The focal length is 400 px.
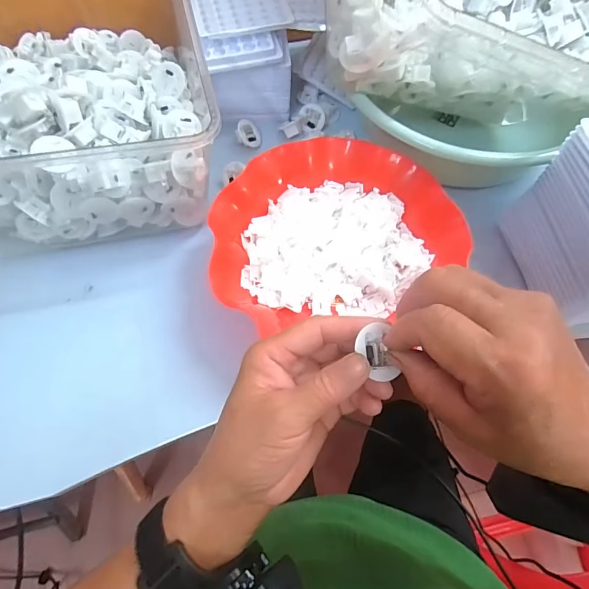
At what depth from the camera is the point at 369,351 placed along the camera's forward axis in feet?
0.748

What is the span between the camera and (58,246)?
395 millimetres

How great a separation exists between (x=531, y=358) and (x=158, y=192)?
0.317 m

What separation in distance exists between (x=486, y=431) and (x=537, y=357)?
4.5cm

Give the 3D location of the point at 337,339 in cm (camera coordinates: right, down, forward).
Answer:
(2.6, 2.7, 24.0)

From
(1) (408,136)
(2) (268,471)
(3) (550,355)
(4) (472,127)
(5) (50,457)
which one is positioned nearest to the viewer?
(3) (550,355)

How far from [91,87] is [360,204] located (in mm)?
266

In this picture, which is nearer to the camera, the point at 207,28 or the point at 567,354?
the point at 567,354

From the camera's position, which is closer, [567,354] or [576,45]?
[567,354]

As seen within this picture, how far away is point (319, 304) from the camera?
0.389 meters

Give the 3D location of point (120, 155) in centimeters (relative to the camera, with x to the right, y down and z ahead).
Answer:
(-14.3, -11.4, 33.2)

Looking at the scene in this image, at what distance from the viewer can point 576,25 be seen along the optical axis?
388mm

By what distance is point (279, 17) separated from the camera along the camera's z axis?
0.415 meters

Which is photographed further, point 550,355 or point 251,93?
point 251,93

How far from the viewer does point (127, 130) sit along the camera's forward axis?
0.341 meters

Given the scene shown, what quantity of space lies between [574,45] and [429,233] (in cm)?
23.3

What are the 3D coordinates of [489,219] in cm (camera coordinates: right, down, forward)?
(20.9, -8.0, 43.4)

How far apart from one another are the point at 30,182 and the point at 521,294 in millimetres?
385

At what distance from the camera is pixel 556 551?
888 millimetres

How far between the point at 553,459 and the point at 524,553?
974 millimetres

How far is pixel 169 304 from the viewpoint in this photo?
1.281 feet

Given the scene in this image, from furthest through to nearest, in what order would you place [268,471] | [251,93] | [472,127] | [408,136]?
1. [472,127]
2. [251,93]
3. [408,136]
4. [268,471]

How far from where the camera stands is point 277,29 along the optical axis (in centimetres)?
41.4
